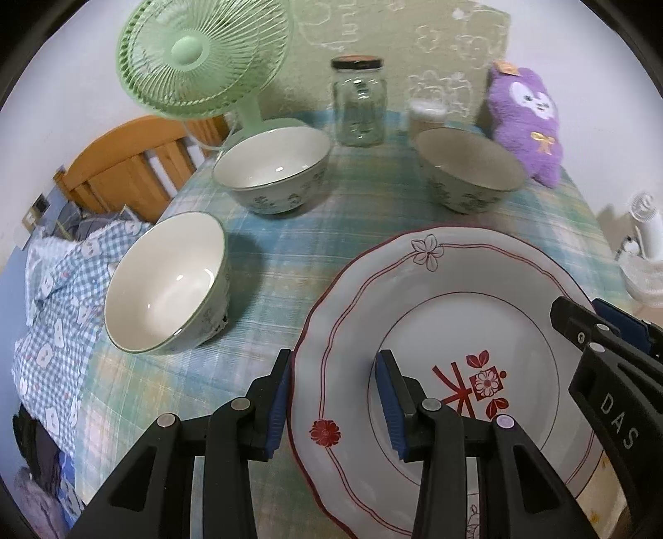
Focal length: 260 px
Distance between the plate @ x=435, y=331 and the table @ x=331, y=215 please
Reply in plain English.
17.8 centimeters
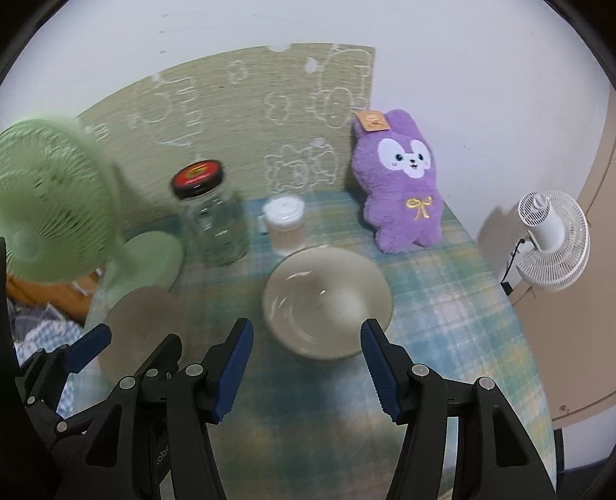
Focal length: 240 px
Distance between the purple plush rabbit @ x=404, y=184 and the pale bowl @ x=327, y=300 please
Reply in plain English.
18.5 centimeters
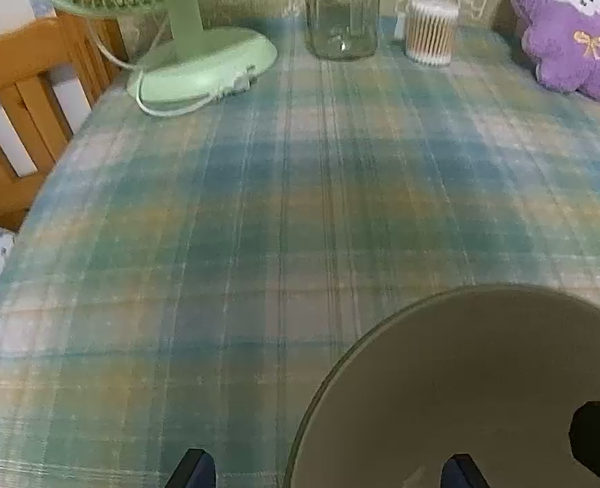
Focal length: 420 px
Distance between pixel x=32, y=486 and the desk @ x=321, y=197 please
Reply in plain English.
25.5 centimeters
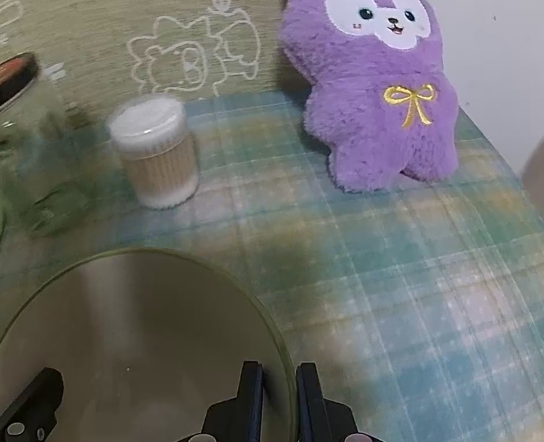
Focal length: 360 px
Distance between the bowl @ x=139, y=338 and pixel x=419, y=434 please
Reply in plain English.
15.9 centimeters
